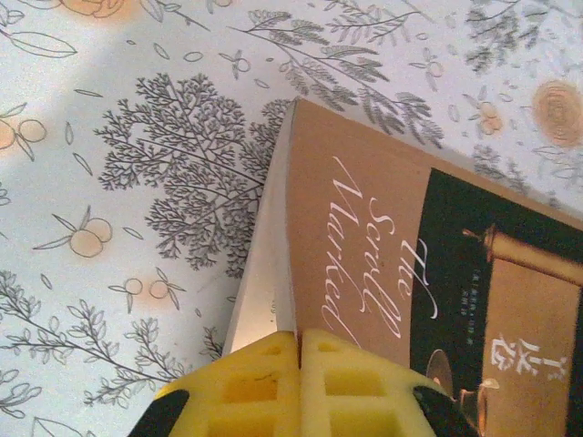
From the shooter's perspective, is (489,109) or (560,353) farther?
(489,109)

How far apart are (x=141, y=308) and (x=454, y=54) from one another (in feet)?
0.627

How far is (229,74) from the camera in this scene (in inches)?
5.82

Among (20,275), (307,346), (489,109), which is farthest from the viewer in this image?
(489,109)

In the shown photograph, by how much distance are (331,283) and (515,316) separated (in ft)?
0.314

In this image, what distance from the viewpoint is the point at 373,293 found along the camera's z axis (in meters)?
0.133

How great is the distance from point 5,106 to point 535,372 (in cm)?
24.1

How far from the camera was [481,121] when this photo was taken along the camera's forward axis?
185 millimetres

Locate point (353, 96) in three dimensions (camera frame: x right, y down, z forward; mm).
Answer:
(27, -57, 164)

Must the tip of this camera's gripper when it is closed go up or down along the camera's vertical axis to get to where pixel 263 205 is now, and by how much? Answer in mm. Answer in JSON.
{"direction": "up", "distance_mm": 40}

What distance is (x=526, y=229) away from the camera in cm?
16.8

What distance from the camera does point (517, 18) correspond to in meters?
0.199

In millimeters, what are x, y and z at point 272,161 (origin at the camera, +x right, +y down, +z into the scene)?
(-9, -23, 145)

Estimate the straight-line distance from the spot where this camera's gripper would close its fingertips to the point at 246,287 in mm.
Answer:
50

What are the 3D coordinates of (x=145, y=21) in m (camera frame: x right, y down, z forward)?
(-0.059, -0.079, 0.140)

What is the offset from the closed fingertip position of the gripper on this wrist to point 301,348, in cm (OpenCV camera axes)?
(0.0, -0.5, -1.4)

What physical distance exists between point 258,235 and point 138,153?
0.183 feet

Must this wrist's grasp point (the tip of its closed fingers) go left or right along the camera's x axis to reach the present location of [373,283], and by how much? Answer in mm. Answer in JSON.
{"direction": "right", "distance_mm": 28}

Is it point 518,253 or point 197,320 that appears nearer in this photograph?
point 197,320

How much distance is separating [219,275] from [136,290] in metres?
0.031

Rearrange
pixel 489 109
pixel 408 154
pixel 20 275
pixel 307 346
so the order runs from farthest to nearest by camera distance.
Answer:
1. pixel 489 109
2. pixel 408 154
3. pixel 20 275
4. pixel 307 346

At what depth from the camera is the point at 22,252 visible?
12.2cm

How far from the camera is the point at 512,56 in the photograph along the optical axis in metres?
0.195

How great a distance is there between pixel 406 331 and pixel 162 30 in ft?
0.505

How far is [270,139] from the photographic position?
0.151m

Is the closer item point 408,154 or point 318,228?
point 318,228

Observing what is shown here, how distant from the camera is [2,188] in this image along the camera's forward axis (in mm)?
121
